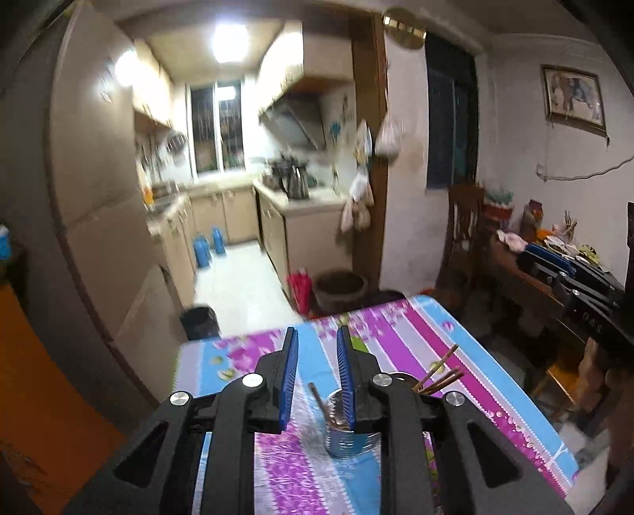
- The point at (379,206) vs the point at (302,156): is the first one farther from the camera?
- Nope.
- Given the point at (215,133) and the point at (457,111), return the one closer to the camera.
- The point at (457,111).
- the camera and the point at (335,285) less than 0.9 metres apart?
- Nope.
